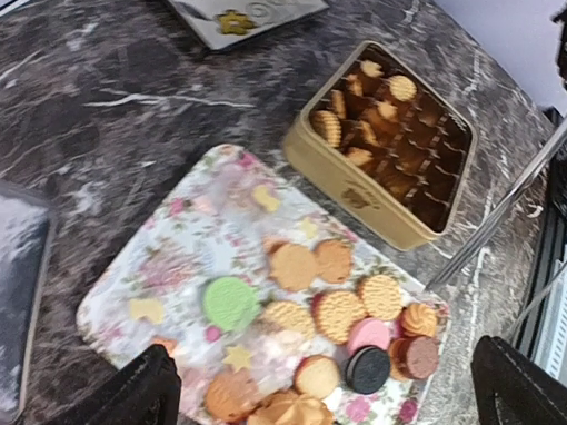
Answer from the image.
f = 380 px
Suppose the tan round cookie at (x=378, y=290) and the gold tin at (x=406, y=195) traded containers that were each made to measure. Which would end up not fitting, the gold tin at (x=406, y=195) or the tan round cookie?
The gold tin

To set a sponge in the opposite half of the image from the tan round cookie, should the robot put it in the right or left half?
Left

Which would need the smaller protective sleeve, the gold tin at (x=406, y=195) or the tan round cookie?
The tan round cookie

